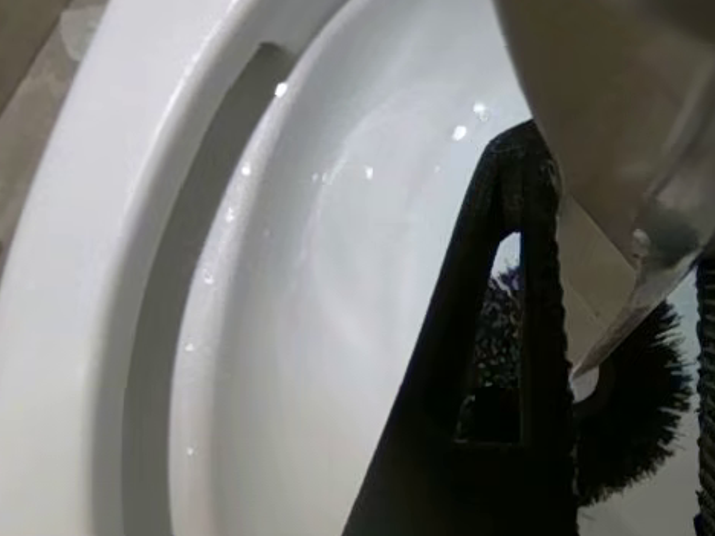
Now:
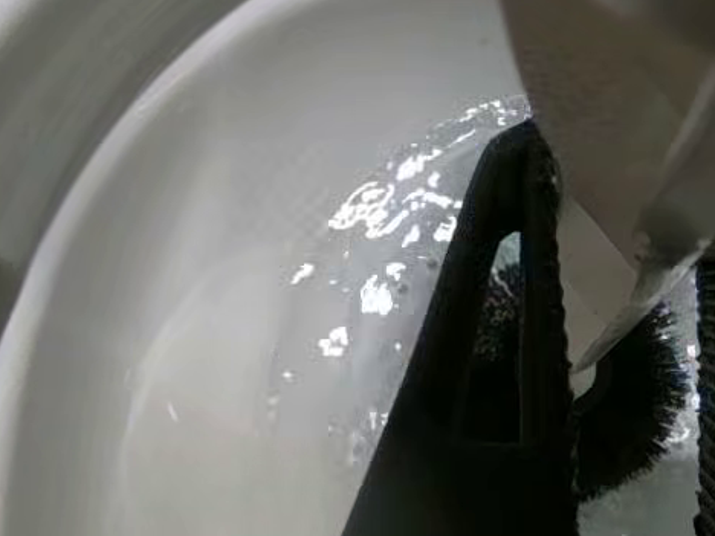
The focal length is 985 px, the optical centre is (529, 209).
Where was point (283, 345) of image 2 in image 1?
[437, 150]
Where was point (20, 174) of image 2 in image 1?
[311, 0]
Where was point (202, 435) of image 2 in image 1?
[372, 193]
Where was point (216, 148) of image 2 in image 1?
[426, 8]
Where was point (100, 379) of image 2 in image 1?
[321, 138]
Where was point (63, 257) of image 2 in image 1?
[319, 55]
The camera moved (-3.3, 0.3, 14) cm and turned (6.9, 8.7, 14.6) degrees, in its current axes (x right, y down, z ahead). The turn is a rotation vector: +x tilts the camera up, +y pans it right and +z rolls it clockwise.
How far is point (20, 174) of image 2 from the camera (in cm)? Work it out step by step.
Match in image 1: (311, 0)
Lens distortion: small
With the camera's turn undone = (311, 0) rotated by (-6.9, -8.7, -14.6) degrees = (120, 196)
Disparity in x = 120 - 20 = 100 px
Pixels from centre = 120 - 529 = -409 px
Depth = (focal length * move right - pixels from centre * move ahead) / disparity = (985 * (-3.3) - (-409) * 14) / 100 = (-3250.5 - (-5726)) / 100 = 2475.5 / 100 = 24.8 cm
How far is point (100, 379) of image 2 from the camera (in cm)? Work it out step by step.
Match in image 1: (321, 138)
Lens distortion: small
With the camera's turn undone = (321, 138) rotated by (-6.9, -8.7, -14.6) degrees = (163, 332)
Disparity in x = 163 - 100 = 63 px
Pixels from centre = 163 - 529 = -366 px
Depth = (focal length * move right - pixels from centre * move ahead) / disparity = (985 * (-3.3) - (-366) * 14) / 63 = (-3250.5 - (-5124)) / 63 = 1873.5 / 63 = 29.7 cm
